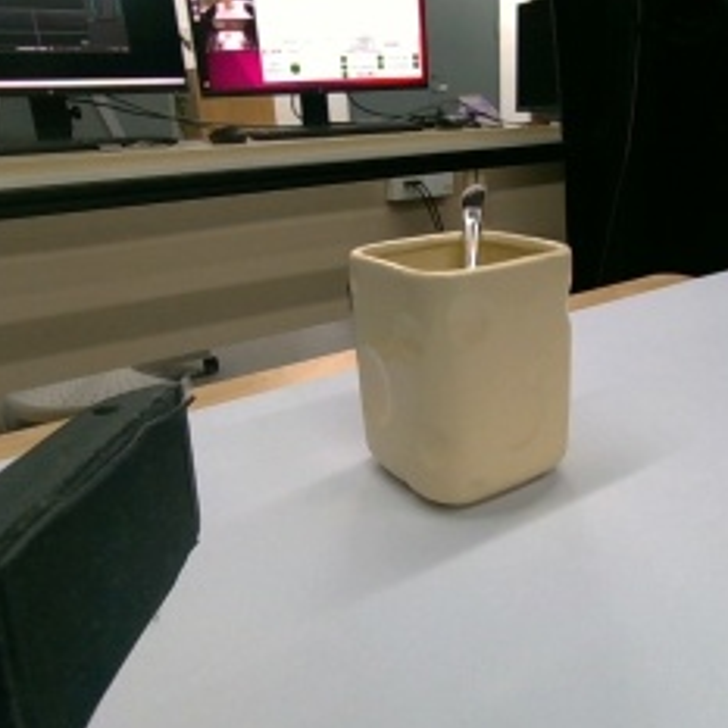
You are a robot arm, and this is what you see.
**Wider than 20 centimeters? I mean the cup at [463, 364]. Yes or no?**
no

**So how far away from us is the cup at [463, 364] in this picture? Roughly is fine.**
Looks like 27 centimeters.

